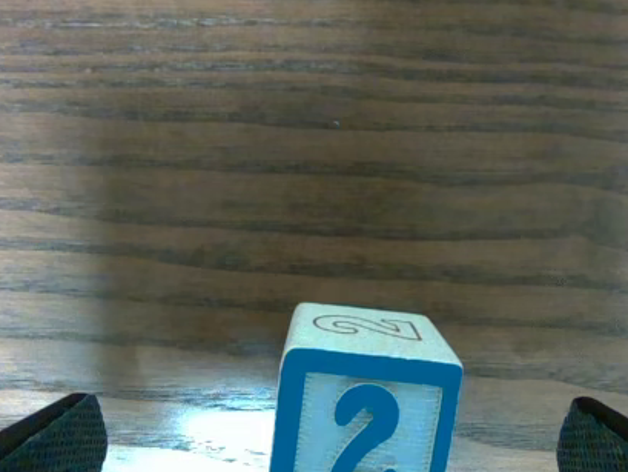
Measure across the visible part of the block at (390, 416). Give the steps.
Actual size ≈ 2.9 cm
Edge pixels: (279, 403), (453, 424)
Size in the image = sqrt((453 - 279)^2 + (424 - 403)^2) = 175 px
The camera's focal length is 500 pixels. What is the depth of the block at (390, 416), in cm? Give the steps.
Distance from the camera = focal length * actual size / size in the image = 500 * 2.9 / 175 = 8.3 cm
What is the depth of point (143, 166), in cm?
10.6
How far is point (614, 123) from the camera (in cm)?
10.6
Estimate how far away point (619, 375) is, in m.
0.11
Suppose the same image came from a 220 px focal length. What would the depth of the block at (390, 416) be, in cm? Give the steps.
Distance from the camera = focal length * actual size / size in the image = 220 * 2.9 / 175 = 3.6 cm
